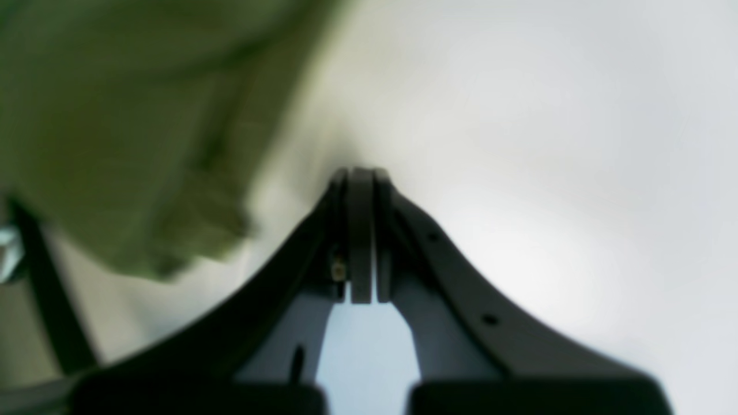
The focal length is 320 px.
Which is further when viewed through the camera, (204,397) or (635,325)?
(635,325)

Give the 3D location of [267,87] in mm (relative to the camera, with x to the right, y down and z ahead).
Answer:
(-47, -56, 146)

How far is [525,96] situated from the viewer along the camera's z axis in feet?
0.415

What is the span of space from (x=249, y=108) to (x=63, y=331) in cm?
16.5

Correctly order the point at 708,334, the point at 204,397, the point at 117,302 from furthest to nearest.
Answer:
the point at 117,302
the point at 708,334
the point at 204,397

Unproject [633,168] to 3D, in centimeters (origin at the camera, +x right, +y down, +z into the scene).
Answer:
(9.8, -1.5, 11.6)

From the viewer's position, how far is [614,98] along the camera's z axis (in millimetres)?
118

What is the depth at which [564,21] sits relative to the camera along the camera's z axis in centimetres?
12.4

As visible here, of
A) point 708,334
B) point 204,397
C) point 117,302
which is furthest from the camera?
point 117,302

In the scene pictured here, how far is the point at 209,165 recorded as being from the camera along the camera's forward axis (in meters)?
0.143

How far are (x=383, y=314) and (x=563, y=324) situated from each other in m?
0.071

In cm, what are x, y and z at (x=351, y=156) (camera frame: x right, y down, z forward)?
(-0.8, -2.3, 14.4)

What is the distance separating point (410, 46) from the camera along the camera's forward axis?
139 mm

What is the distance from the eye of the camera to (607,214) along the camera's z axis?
0.118 metres

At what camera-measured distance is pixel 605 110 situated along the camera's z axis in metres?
0.119

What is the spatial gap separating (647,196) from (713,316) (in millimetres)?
48

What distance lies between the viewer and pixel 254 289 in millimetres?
66

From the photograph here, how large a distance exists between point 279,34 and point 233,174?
0.069 metres

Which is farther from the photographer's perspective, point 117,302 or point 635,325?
point 117,302

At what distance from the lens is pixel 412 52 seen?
13.8 cm

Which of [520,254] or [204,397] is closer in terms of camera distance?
[204,397]

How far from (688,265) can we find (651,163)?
39 millimetres
